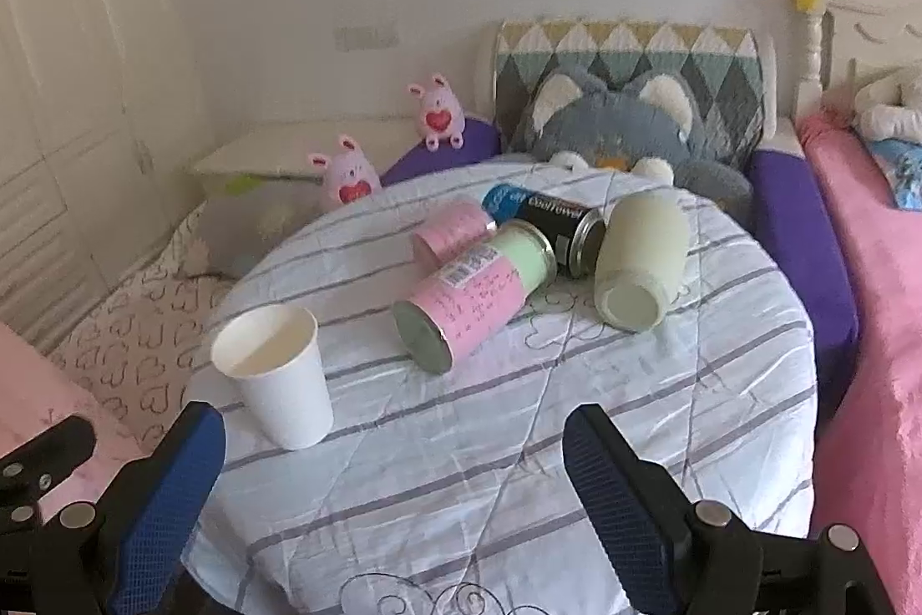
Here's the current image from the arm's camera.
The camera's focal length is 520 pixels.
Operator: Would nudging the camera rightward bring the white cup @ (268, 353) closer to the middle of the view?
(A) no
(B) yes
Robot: A
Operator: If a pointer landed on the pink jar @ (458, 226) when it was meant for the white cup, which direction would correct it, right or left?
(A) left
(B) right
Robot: A
